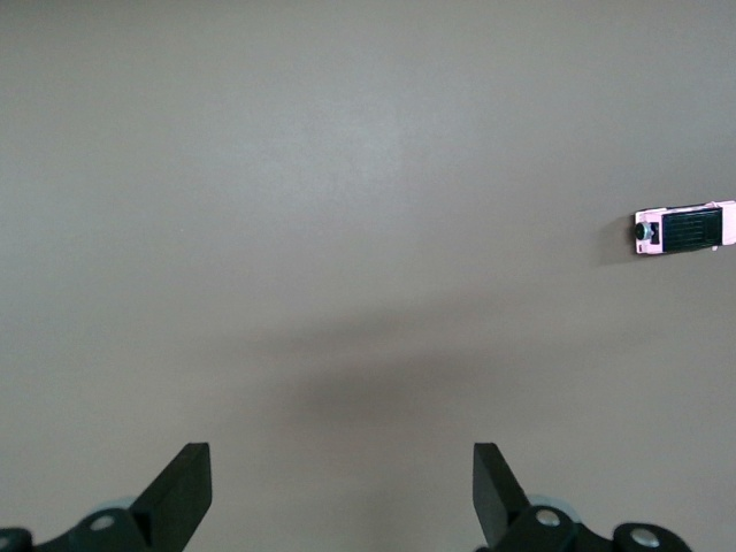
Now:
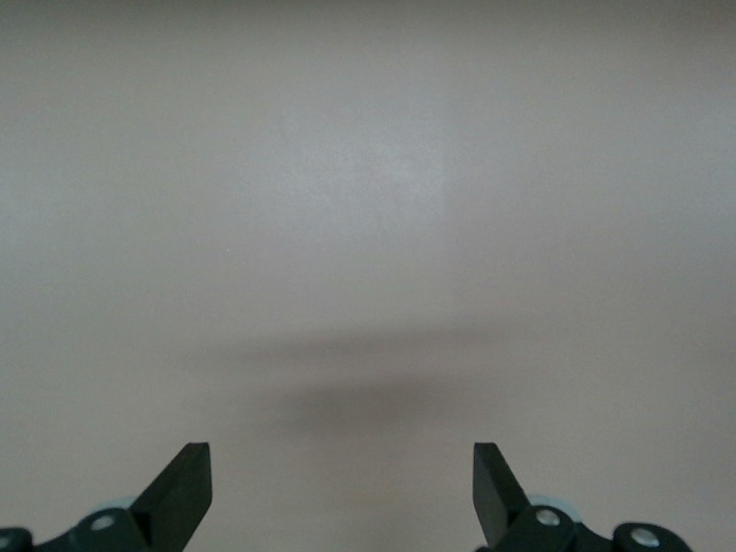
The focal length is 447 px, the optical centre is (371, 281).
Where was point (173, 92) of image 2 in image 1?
[97, 67]
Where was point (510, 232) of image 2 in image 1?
[472, 180]
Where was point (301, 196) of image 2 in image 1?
[248, 165]
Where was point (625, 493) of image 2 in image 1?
[618, 439]
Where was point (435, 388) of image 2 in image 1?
[411, 351]
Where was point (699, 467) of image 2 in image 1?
[693, 404]
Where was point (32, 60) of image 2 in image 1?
out of view
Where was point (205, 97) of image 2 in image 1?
[132, 69]
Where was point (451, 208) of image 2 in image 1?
[408, 161]
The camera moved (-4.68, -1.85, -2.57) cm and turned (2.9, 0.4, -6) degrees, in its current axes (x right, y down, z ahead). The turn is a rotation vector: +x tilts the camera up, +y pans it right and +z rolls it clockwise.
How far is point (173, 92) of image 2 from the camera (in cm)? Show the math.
In image 1: (97, 67)
Lens distortion: small
With the camera's turn undone = (97, 67) rotated by (-2.9, -0.4, 6) degrees = (122, 67)
Shift in x = 122 - 173 = -51 px
Pixels from centre = 122 - 371 = -249 px
Depth = (focal length × move right - pixels from centre × move ahead) / shift = (447 × (-4.68) - (-249) × (-2.57)) / (-51) = (-2091.96 - 639.93) / (-51) = -2731.89 / (-51) = 53.6 cm
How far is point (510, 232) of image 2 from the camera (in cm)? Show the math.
In image 1: (472, 180)
Lens distortion: small
With the camera's turn undone = (472, 180) rotated by (-2.9, -0.4, 6) degrees = (477, 214)
Shift in x = 477 - 510 = -33 px
Pixels from centre = 477 - 371 = 106 px
Depth = (focal length × move right - pixels from centre × move ahead) / shift = (447 × (-4.68) - 106 × (-2.57)) / (-33) = (-2091.96 - (-272.42)) / (-33) = -1819.54 / (-33) = 55.1 cm
